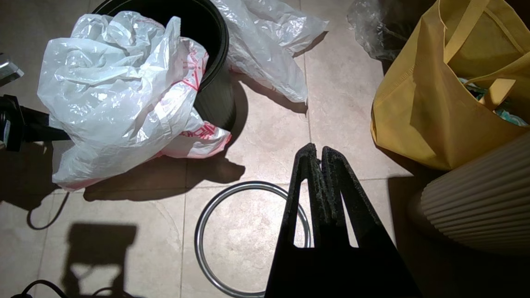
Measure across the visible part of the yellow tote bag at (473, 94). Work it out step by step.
Real size ≈ 30.1 cm
Opposite edges: (416, 160), (529, 32)
Apparent size = sqrt((529 - 416)^2 + (160 - 32)^2) = 171 px
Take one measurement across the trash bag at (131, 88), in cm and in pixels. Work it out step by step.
Real size ≈ 22.3 cm
Opposite edges: (49, 109), (204, 71)
Apparent size = sqrt((204 - 49)^2 + (109 - 71)^2) = 160 px
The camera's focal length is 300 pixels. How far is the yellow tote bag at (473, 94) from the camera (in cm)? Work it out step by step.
Depth = focal length * real size / apparent size = 300 * 30.1 / 171 = 52.8 cm
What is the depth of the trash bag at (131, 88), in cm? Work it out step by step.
Depth = focal length * real size / apparent size = 300 * 22.3 / 160 = 41.8 cm
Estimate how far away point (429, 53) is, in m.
0.518
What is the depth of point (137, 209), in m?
0.684
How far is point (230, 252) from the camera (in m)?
0.659
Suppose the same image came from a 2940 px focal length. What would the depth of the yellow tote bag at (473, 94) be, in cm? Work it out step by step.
Depth = focal length * real size / apparent size = 2940 * 30.1 / 171 = 517.5 cm
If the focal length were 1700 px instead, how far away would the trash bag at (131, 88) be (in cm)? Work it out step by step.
Depth = focal length * real size / apparent size = 1700 * 22.3 / 160 = 236.9 cm
